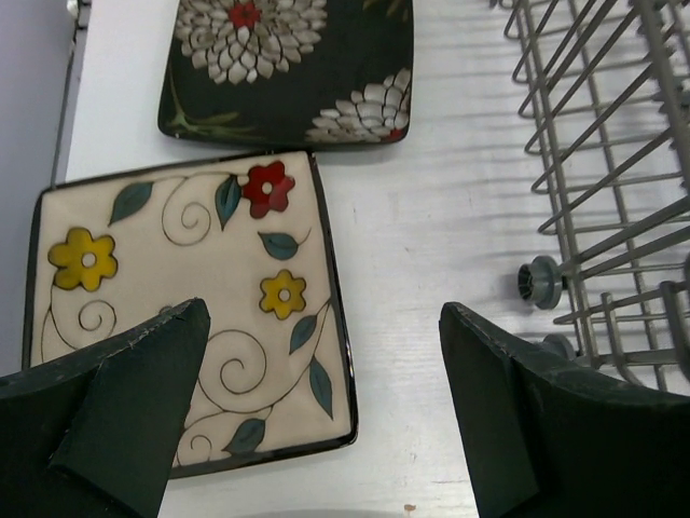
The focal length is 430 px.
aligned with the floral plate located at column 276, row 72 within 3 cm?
nope
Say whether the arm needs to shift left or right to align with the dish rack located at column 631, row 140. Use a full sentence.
Horizontally, the dish rack is offset from the gripper to the right.
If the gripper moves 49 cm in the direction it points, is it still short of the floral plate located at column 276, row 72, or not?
nope
